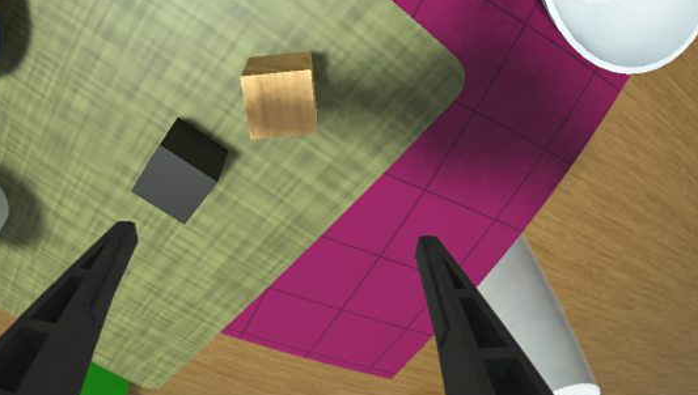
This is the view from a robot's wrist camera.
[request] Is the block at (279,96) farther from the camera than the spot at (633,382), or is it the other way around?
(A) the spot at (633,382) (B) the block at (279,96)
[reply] A
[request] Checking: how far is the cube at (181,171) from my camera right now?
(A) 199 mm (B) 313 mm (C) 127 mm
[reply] A
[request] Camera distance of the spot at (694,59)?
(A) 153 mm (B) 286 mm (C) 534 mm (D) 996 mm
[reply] D
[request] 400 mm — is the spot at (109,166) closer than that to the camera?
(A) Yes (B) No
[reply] A
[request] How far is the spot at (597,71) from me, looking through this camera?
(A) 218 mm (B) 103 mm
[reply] A
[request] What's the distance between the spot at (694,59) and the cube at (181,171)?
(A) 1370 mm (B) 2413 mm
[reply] A
